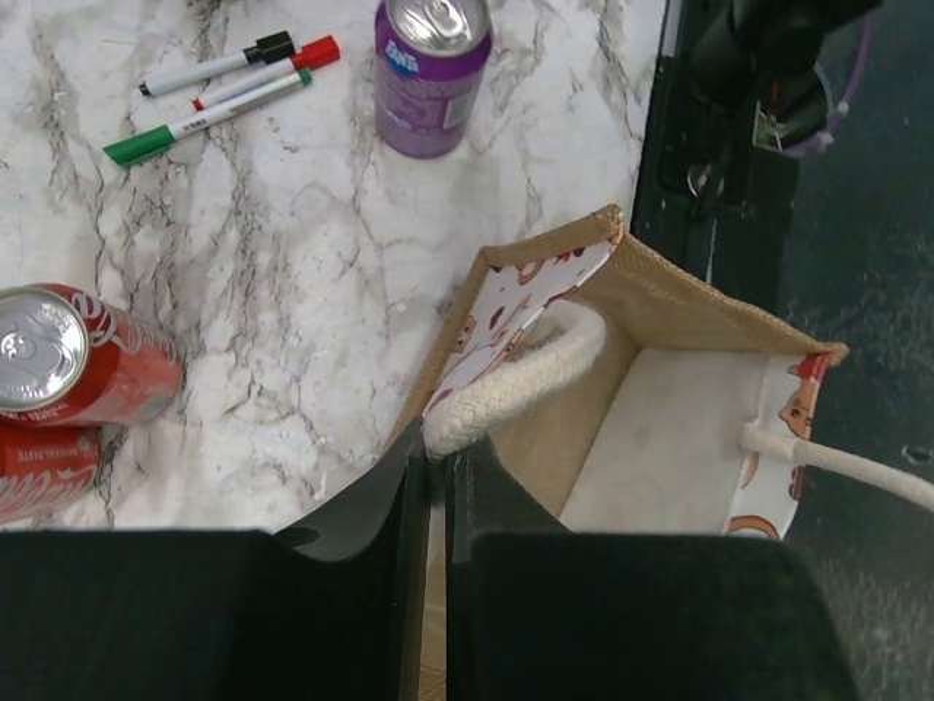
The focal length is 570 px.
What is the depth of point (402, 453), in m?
0.113
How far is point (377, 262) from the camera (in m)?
0.390
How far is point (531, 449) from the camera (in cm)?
37.6
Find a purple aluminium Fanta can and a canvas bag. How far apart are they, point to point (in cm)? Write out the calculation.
Purple aluminium Fanta can: pixel (432, 43), depth ≈ 29.5 cm
Canvas bag: pixel (753, 368), depth ≈ 29.2 cm
Offset across the image ≈ 23.6 cm
Depth offset = 29.5 - 29.2 = 0.3 cm
Straight-line distance = √(offset across the image² + depth offset²) = √(23.6² + 0.3²) = 23.6 cm
